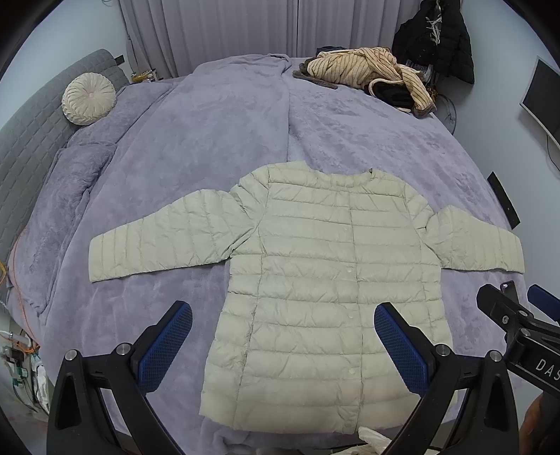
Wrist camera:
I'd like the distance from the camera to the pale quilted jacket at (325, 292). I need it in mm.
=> About 332 mm.
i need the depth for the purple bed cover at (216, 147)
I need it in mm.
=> I'd estimate 554 mm.
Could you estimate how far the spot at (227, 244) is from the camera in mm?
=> Close to 389 mm.
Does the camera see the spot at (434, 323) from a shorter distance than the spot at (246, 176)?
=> Yes.
